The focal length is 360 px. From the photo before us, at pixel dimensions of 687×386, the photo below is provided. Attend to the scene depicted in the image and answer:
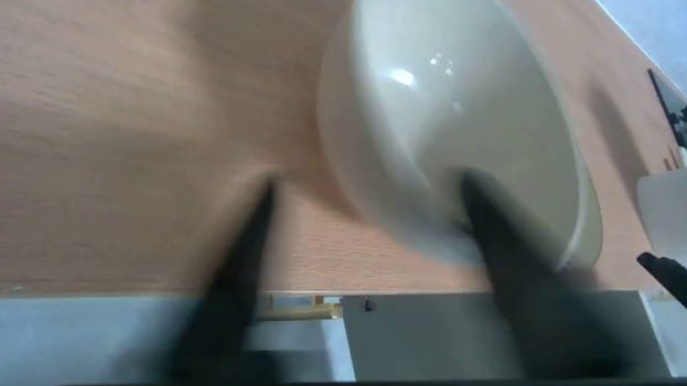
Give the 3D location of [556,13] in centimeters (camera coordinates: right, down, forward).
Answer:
(33.2, -28.0, 55.6)

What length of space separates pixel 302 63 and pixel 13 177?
0.386 ft

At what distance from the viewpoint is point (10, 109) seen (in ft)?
0.310

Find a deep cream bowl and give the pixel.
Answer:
[454, 126]

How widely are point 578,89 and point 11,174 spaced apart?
0.591m

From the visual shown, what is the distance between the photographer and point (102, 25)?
11.7 centimetres

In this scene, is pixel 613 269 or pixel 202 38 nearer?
pixel 202 38

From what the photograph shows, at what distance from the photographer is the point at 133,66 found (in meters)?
0.119

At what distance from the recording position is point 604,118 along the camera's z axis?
52.8 centimetres

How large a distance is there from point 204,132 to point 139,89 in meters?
0.024

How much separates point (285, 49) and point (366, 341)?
76.9 cm

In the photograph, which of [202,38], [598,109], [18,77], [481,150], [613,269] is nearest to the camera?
[18,77]

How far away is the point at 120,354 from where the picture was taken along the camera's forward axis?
2.310 feet

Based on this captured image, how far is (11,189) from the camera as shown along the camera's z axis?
90mm

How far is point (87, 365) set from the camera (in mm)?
673

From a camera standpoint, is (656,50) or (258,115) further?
(656,50)

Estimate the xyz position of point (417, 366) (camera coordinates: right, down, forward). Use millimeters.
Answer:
(145, 341, 695)

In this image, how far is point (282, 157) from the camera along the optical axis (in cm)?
14.5
